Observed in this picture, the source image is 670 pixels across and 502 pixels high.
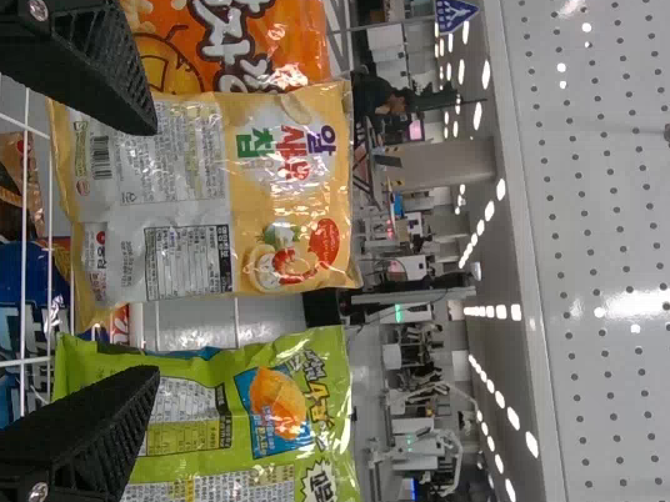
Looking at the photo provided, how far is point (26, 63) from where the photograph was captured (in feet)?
0.384

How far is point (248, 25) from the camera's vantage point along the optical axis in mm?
400

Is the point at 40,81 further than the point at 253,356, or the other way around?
the point at 253,356

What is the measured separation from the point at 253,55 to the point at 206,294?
19.8 cm

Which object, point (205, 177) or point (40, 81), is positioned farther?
point (205, 177)

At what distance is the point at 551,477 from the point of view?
0.368 meters

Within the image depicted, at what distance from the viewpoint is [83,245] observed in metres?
0.375

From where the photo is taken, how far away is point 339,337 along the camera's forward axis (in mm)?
430

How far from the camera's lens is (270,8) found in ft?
1.331

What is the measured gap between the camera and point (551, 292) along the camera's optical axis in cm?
38.5

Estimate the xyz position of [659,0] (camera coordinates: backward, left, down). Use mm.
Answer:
(-397, -270, -210)

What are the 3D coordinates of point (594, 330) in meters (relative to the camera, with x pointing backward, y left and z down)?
(-0.376, -0.202, 0.062)

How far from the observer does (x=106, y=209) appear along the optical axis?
365 millimetres

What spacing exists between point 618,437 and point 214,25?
44.9 cm

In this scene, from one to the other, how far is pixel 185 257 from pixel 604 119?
1.158ft

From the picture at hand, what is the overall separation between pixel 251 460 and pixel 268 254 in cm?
15.4

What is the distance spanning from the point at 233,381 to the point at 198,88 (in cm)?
23.2

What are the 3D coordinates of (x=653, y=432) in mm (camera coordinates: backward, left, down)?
(-361, -239, 137)

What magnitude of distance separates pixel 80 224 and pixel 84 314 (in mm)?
70

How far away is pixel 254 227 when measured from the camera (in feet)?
1.267
